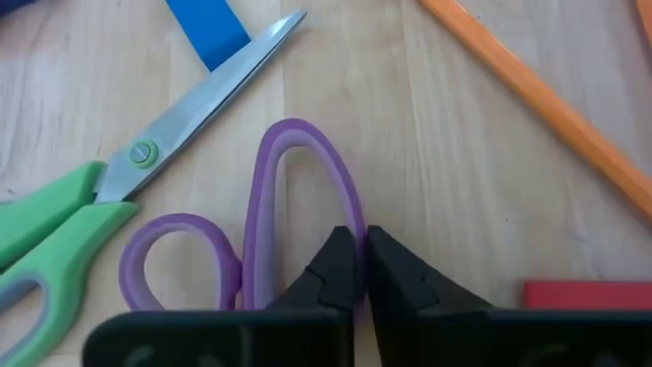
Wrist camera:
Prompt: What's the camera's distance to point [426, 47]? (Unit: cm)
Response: around 10.6 cm

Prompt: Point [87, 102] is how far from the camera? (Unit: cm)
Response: around 12.1 cm

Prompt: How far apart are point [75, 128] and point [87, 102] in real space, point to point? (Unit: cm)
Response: around 1.1 cm

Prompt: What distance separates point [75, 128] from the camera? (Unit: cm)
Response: around 11.8 cm

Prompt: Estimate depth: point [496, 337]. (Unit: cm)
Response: around 3.6 cm

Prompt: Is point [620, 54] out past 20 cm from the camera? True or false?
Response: false

